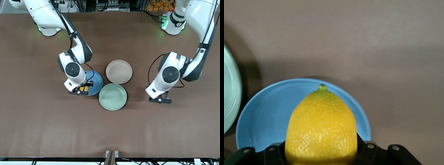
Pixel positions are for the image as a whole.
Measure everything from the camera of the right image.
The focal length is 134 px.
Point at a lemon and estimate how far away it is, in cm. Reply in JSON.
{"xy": [322, 127], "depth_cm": 9.5}
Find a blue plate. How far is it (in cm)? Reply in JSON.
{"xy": [258, 120], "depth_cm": 19.6}
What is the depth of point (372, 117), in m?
0.22
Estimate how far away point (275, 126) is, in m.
0.21
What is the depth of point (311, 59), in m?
0.20
